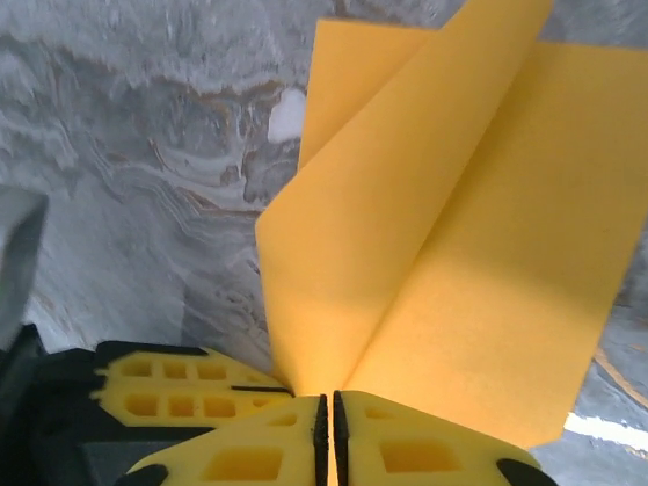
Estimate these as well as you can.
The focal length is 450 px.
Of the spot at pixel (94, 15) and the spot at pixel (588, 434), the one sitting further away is the spot at pixel (94, 15).
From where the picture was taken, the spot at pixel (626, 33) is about 98 millimetres away.
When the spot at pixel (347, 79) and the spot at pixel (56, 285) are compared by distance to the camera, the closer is the spot at pixel (347, 79).
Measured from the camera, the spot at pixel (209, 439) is 71 millimetres away.
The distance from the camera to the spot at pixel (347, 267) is 137 millimetres.
